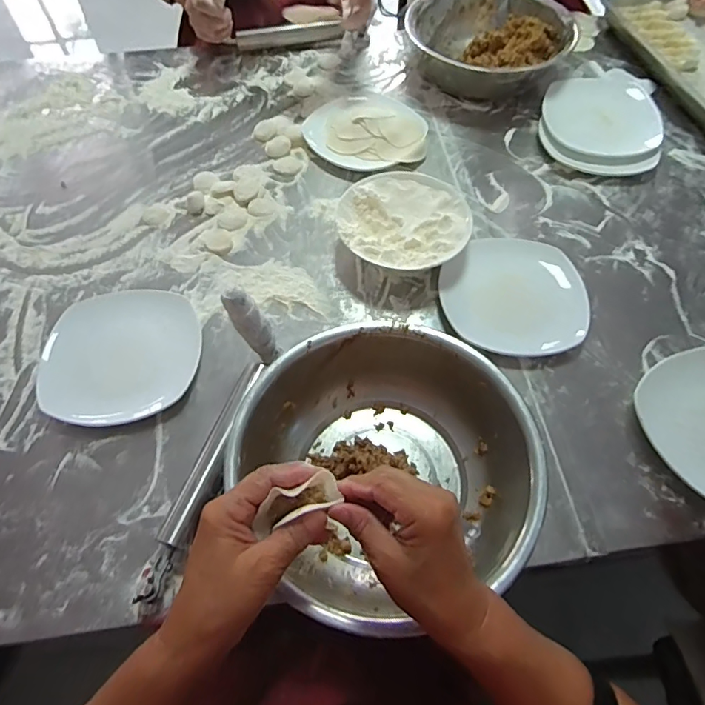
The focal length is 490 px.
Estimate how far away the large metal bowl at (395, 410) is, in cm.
49.0
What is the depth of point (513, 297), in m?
0.62
